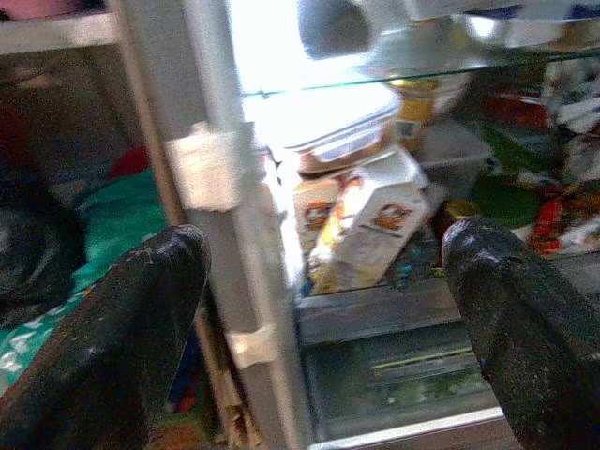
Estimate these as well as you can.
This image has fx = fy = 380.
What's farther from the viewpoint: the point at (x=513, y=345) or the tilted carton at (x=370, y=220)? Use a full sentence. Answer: Between the point at (x=513, y=345) and the tilted carton at (x=370, y=220), the one lying at greater depth is the tilted carton at (x=370, y=220).
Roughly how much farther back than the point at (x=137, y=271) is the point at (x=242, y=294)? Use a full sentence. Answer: Behind the point at (x=137, y=271), at a greater camera distance, sits the point at (x=242, y=294), by 17.4 cm.
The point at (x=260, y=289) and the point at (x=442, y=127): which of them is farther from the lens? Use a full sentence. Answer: Comparing the point at (x=442, y=127) and the point at (x=260, y=289), the more distant object is the point at (x=442, y=127).
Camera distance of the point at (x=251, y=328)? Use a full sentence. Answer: From where the picture was taken, the point at (x=251, y=328) is about 26.6 cm away.
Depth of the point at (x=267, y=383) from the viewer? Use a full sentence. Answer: The camera is separated from the point at (x=267, y=383) by 31.1 cm.
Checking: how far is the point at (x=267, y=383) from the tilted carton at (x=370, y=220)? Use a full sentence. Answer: As the crow flies, the point at (x=267, y=383) to the tilted carton at (x=370, y=220) is 19.2 cm.
